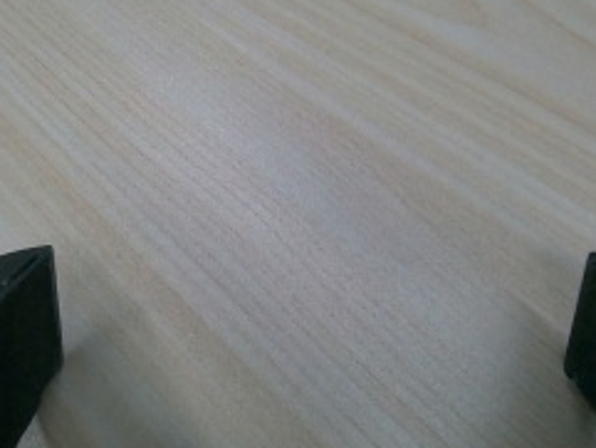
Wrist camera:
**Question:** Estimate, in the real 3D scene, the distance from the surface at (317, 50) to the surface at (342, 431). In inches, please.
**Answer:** It comes to 3.5 in.

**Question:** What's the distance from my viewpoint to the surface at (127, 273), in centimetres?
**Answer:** I'd estimate 10.4 cm.

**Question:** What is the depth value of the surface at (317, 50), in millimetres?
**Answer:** About 134 mm.

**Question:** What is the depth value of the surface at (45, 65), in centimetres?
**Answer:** The surface at (45, 65) sits about 12.7 cm away.

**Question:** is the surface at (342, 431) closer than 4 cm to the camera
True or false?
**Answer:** False.

